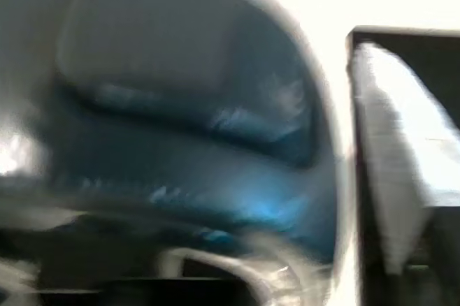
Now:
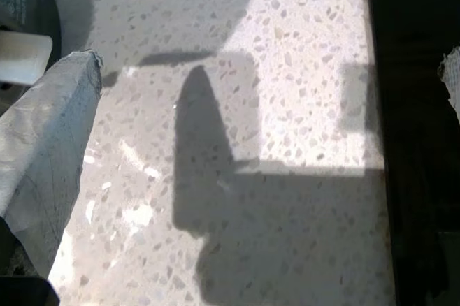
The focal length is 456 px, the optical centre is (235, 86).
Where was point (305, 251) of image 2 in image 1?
out of view
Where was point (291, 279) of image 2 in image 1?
out of view
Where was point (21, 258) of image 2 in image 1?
on the gripper
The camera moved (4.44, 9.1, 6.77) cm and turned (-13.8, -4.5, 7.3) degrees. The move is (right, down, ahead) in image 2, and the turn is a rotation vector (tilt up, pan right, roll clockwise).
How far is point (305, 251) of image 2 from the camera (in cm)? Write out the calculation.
In image 1: out of view, so can't triangulate
Depth by eye ≈ 16.2 cm
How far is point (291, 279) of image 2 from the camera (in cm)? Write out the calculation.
In image 1: out of view, so can't triangulate
Depth by eye ≈ 16.0 cm
